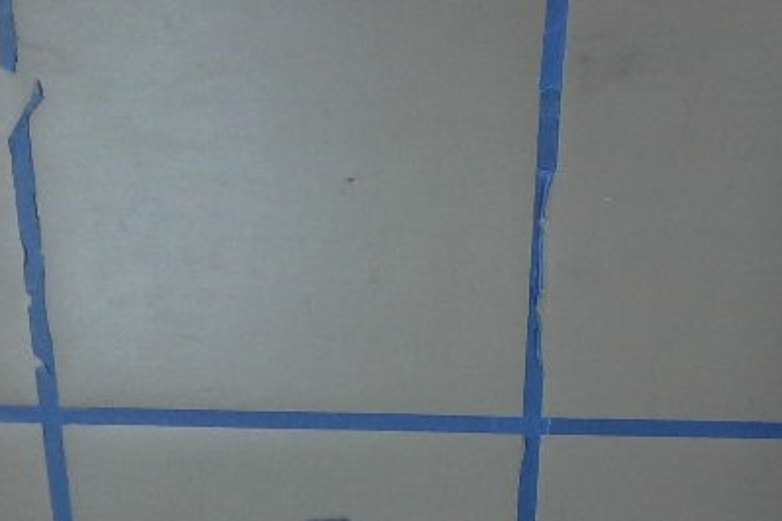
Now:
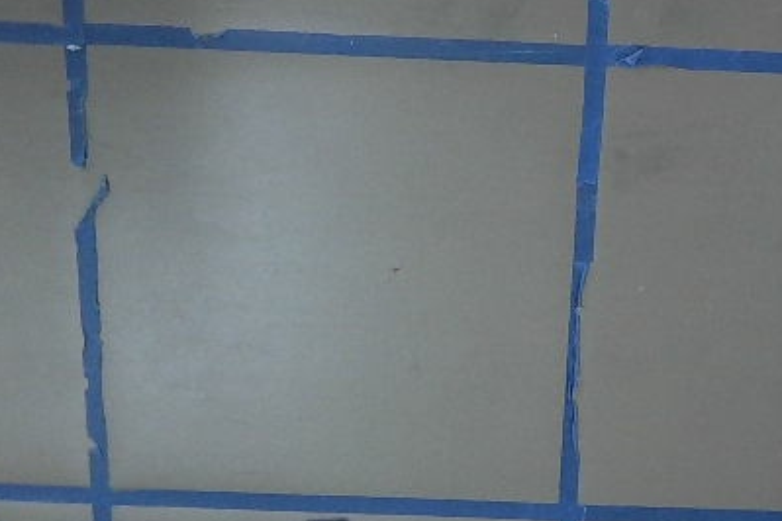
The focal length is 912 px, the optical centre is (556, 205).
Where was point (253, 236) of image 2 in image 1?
[199, 144]
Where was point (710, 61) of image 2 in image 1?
out of view
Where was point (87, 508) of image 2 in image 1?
[36, 427]
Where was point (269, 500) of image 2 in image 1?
[226, 417]
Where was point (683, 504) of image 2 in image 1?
[648, 416]
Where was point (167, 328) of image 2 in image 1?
[112, 241]
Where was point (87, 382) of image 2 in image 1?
[29, 299]
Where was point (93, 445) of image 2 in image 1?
[39, 363]
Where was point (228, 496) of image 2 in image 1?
[183, 414]
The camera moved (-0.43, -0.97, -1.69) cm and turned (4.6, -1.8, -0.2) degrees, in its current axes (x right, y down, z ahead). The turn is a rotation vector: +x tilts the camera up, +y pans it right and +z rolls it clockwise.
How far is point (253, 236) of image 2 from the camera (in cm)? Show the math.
In image 1: (199, 144)
Lens distortion: small
Corrected for the turn = (199, 144) rotated by (-4.6, 1.8, 0.2) degrees = (232, 216)
Shift in x = 232 - 253 = -21 px
Pixels from centre = 232 - 556 = -324 px
Depth = (focal length * move right - pixels from centre * move ahead) / shift = (912 * (-0.43) - (-324) * (-1.69)) / (-21) = (-392.16 - 547.56) / (-21) = -939.72 / (-21) = 44.7 cm
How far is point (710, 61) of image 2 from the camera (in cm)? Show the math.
In image 1: out of view, so can't triangulate
Estimated depth ≈ 43.4 cm
